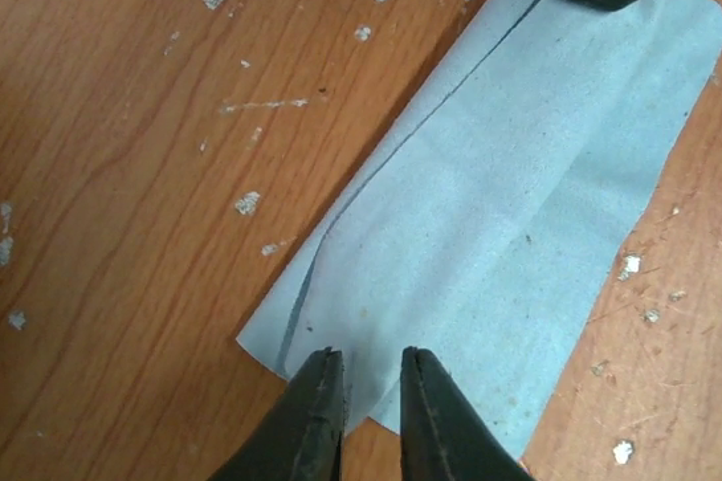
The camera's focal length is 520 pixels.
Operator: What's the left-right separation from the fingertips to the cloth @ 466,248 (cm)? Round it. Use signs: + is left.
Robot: -2
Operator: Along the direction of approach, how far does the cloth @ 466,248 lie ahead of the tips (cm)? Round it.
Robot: 3
